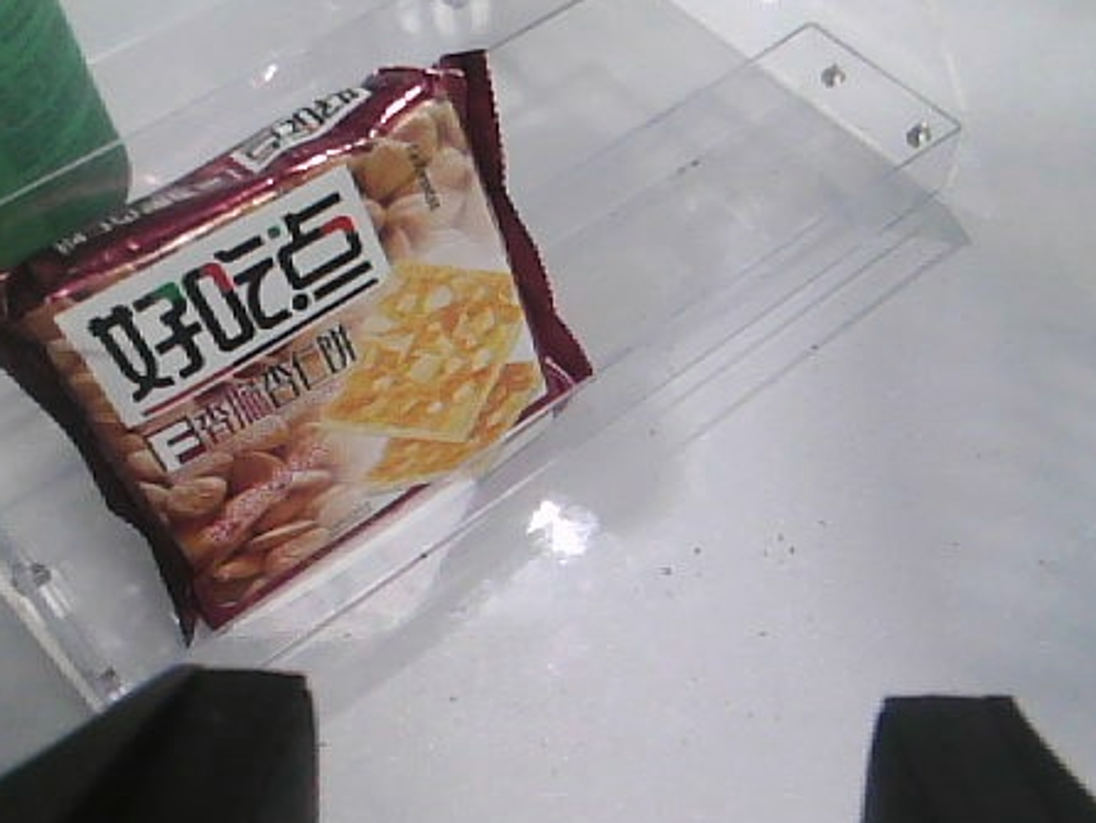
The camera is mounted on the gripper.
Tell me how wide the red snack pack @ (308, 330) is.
13.5 centimetres
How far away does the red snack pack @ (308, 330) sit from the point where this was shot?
31.9 centimetres
